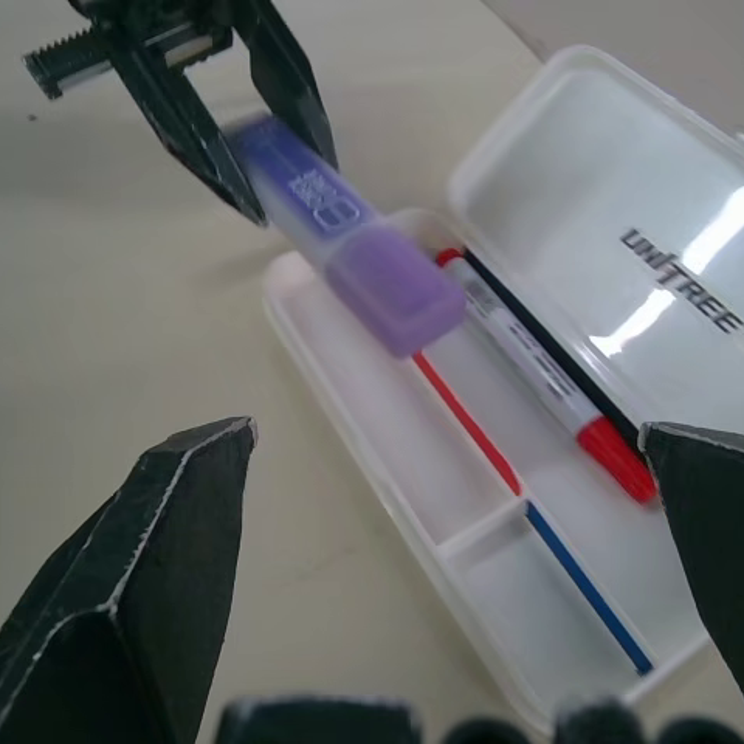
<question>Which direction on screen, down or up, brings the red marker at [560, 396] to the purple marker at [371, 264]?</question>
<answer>Up.</answer>
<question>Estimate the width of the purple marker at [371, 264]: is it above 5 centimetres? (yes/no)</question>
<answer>No.</answer>
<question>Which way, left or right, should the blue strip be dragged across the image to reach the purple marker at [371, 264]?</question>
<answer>Left.</answer>
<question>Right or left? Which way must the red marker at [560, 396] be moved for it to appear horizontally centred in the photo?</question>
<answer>Left.</answer>
